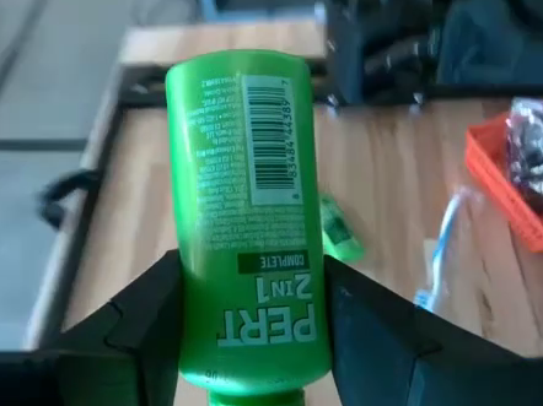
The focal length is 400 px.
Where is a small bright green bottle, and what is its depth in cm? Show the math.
Location: (247, 194)
Edge pixels: (176, 242), (321, 235)
Size in the image = √((321 - 176)² + (242 - 235)²) = 145 px
True size ≈ 3.4 cm
Depth = focal length × true size / size in the image = 400 × 3.4 / 145 = 9.4 cm
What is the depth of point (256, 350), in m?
0.083
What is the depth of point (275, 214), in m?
0.089
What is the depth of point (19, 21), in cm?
252.3
